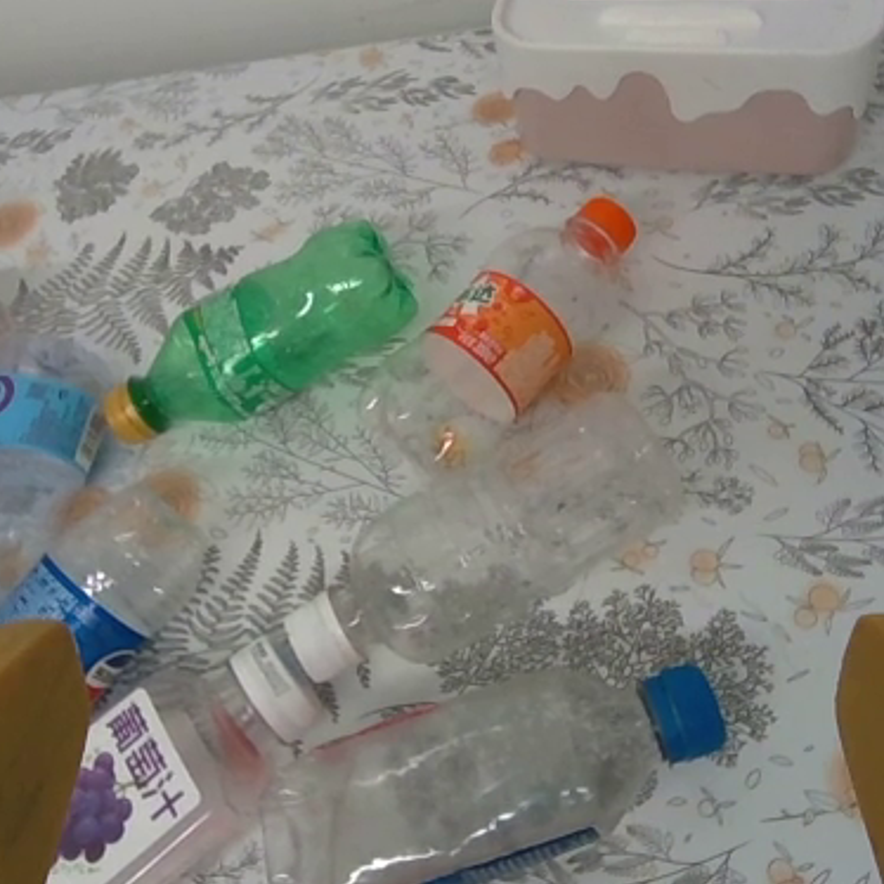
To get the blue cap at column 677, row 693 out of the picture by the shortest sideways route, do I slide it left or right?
right
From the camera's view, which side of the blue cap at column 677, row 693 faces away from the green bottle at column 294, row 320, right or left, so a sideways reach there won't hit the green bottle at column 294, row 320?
right
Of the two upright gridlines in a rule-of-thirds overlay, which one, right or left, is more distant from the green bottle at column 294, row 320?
right
